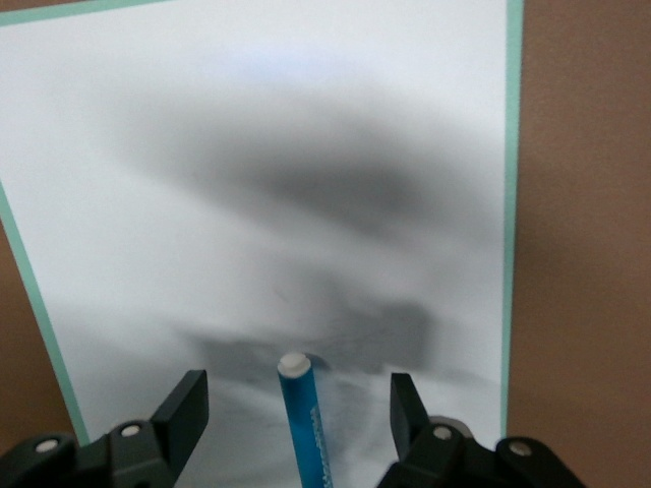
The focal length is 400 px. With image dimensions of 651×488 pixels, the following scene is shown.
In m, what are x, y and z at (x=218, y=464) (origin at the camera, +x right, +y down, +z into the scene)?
(-0.058, 0.115, 0.206)

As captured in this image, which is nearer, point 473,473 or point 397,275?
point 473,473

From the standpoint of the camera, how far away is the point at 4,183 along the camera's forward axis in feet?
0.56

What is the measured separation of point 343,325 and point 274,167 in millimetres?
76

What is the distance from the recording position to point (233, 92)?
0.500ft

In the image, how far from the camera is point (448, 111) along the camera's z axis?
14.9cm

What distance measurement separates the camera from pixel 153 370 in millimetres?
192

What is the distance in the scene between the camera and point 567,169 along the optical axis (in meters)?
0.15

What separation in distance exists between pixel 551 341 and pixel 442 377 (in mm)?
51

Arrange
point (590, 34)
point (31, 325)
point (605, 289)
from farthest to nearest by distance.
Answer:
point (31, 325), point (605, 289), point (590, 34)

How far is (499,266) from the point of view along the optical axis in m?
0.17

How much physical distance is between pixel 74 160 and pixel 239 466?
0.553 ft

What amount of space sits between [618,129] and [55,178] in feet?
0.75

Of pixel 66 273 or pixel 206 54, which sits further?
pixel 66 273

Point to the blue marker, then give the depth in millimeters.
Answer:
(303,423), 178 millimeters

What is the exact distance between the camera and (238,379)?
19.0cm

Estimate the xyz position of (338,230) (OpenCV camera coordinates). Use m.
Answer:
(0.004, -0.006, 0.165)

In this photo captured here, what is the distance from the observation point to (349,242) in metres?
0.17
